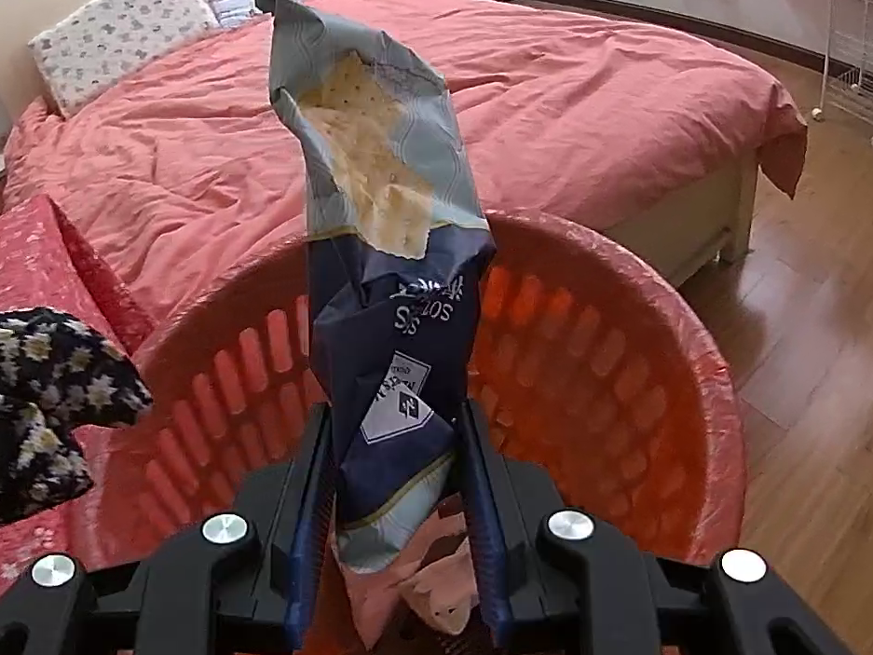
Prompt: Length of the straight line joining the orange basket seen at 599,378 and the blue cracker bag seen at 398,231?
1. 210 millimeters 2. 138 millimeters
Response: 1.

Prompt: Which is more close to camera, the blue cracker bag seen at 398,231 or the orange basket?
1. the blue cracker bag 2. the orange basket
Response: 1.

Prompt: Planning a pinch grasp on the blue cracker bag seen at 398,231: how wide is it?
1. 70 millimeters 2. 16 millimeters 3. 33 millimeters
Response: 3.

